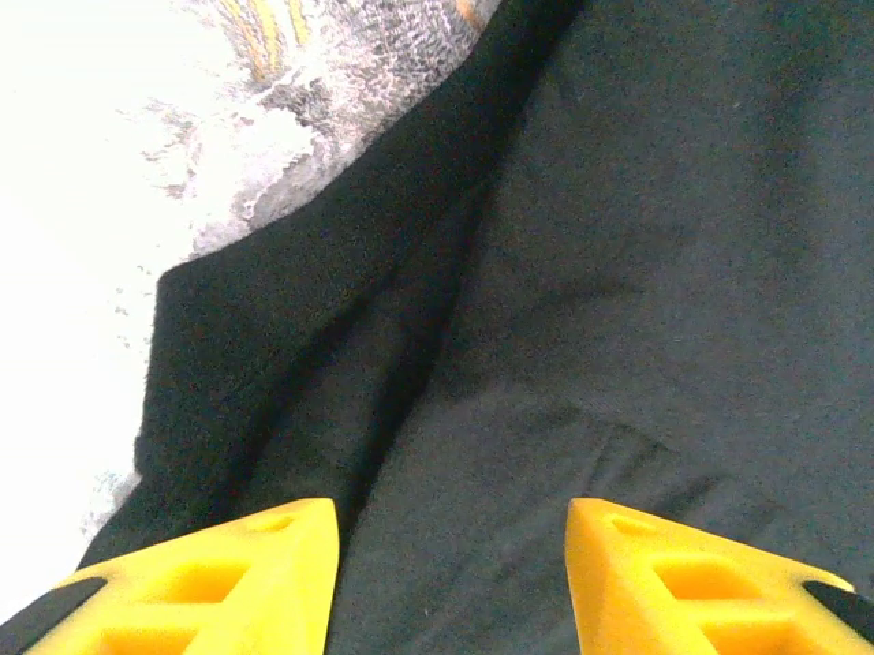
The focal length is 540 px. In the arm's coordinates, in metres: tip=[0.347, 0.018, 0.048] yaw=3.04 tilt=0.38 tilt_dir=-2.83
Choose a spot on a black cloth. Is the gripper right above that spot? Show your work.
Black cloth: pixel (587, 280)
Where the gripper would land: (406, 450)
Offset right in the image ≈ 0.047 m
Offset up in the image ≈ 0.034 m
Image right, in the arm's axes = (cos(yaw), sin(yaw)) = (cos(3.04), sin(3.04)) = (-0.995, 0.101)
Image up, in the arm's axes = (-sin(yaw), cos(yaw)) = (-0.101, -0.995)
Move = offset right × image right + offset up × image up = 0.047 × (-0.995, 0.101) + 0.034 × (-0.101, -0.995) = (-0.050, -0.029) m
New position = tip + move = (0.347, 0.018) + (-0.050, -0.029) = (0.297, -0.011) m
Distance to move = √((-0.050)² + (-0.029)²) = 0.058 m
Lined up (within 0.02 m)? 0.058 ≥ 0.02, so no
